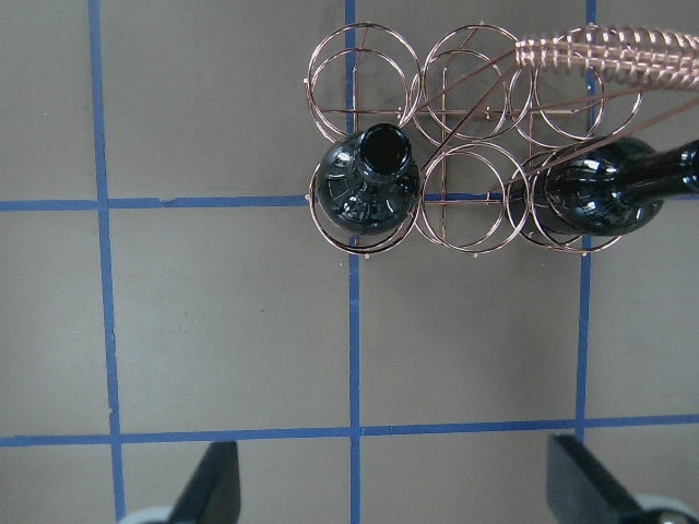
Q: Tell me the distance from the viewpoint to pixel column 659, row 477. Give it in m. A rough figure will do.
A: 0.55 m
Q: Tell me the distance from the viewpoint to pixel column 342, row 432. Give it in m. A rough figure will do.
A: 0.53 m
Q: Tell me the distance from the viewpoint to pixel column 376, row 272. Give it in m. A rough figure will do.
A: 0.51 m
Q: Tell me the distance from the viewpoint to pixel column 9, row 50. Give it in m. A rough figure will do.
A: 0.48 m
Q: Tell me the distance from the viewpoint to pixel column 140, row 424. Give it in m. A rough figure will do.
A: 0.52 m
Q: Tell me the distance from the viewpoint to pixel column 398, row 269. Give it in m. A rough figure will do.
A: 0.51 m
